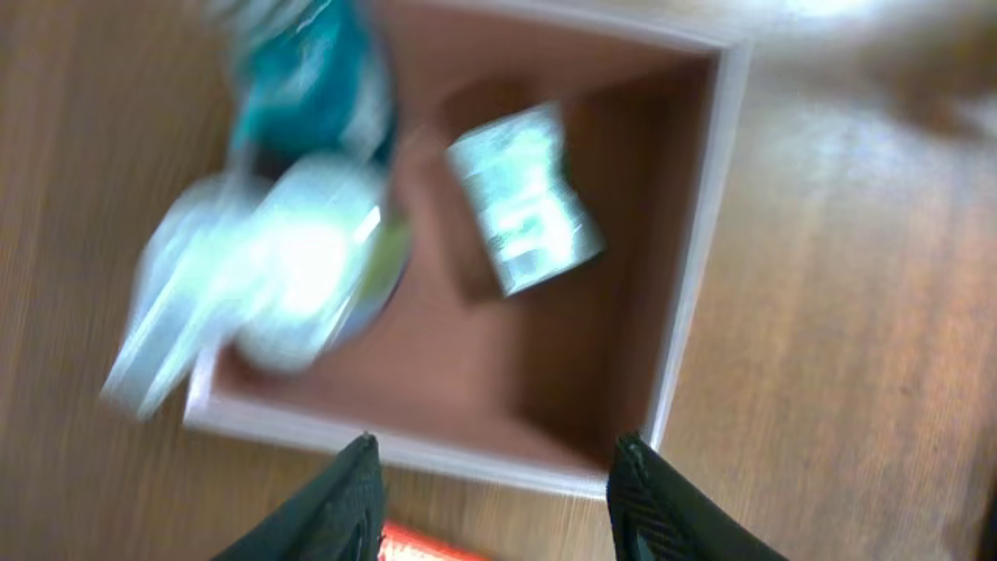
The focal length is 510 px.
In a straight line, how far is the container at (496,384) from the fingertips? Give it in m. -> 0.201
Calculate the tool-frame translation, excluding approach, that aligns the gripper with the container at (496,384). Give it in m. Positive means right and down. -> (-0.002, 0.111)
